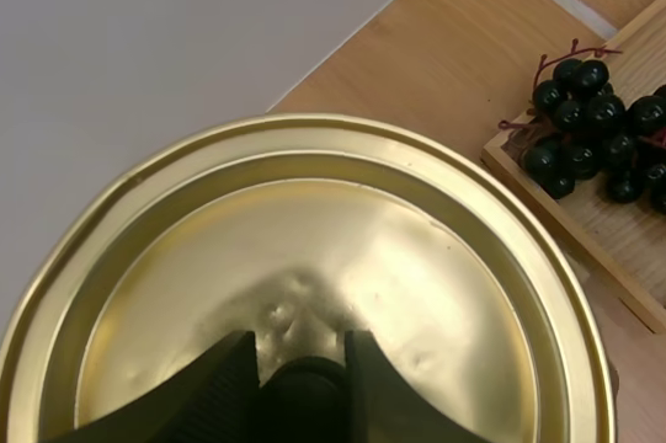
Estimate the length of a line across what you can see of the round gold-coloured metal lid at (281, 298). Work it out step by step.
True size ~ 15.6 cm
Opposite edges: (40, 271), (598, 335)
Size in pixels = sqrt((598 - 40)**2 + (335 - 271)**2) = 562 px
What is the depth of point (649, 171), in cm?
28.2
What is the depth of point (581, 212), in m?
0.318
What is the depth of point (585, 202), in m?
0.318
